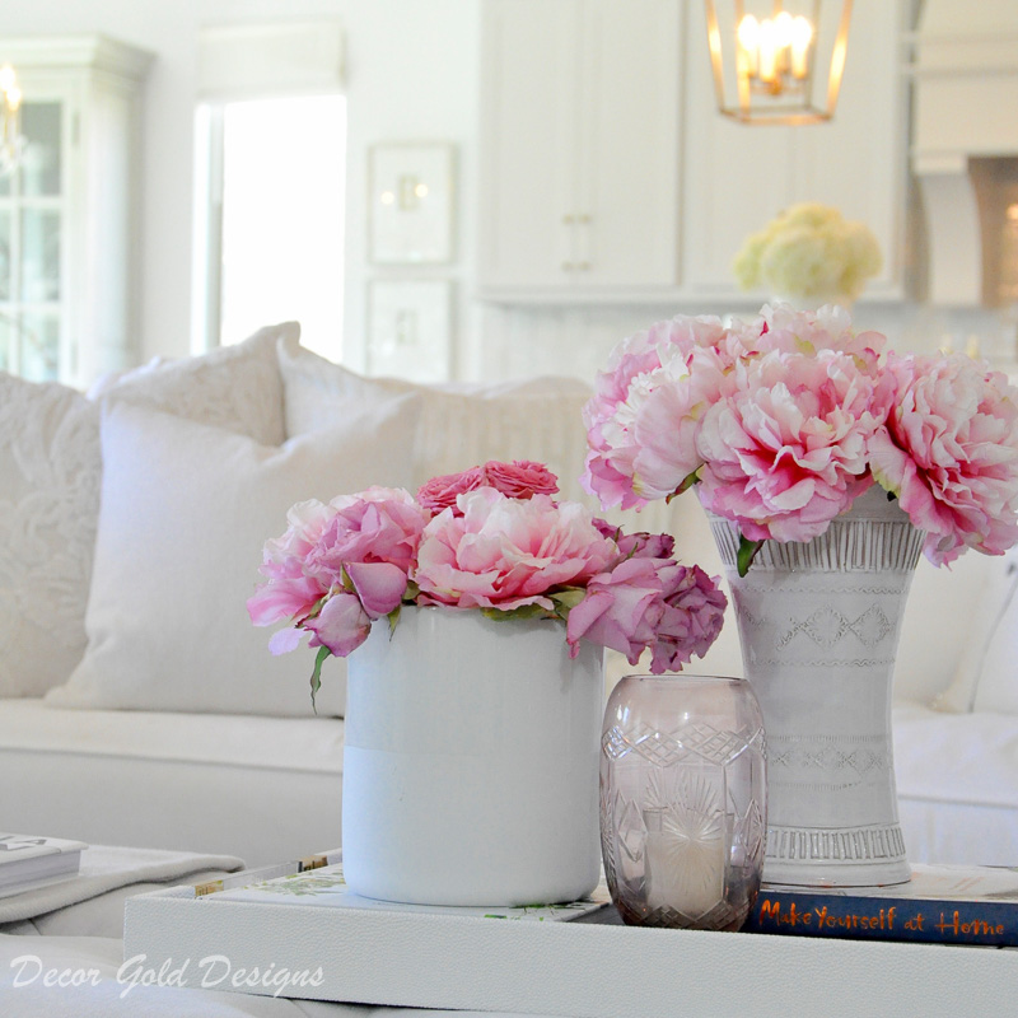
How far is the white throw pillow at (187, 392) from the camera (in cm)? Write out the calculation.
Opposite edges: (100, 390), (284, 417)
Real size ≈ 22.8 cm
Apparent size = √((284 − 100)² + (417 − 390)²) = 186 px
Focal length ≈ 3030 px
Depth = focal length × real size ÷ apparent size = 3030 × 22.8 ÷ 186 = 371.4 cm
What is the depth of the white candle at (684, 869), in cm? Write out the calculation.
Opposite edges: (683, 807), (683, 915)
Real size ≈ 6.7 cm
Apparent size = 915 − 807 = 108 px
Depth = focal length × real size ÷ apparent size = 3030 × 6.7 ÷ 108 = 188.0 cm
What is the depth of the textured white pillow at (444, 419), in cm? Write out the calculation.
Opposite edges: (284, 401), (586, 443)
Real size ≈ 37.7 cm
Apparent size = √((586 − 284)² + (443 − 401)²) = 305 px
Depth = focal length × real size ÷ apparent size = 3030 × 37.7 ÷ 305 = 374.5 cm
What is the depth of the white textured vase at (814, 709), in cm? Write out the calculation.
Opposite edges: (839, 515), (895, 883)
Real size ≈ 24.6 cm
Apparent size = √((895 − 839)² + (883 − 515)²) = 372 px
Depth = focal length × real size ÷ apparent size = 3030 × 24.6 ÷ 372 = 200.4 cm
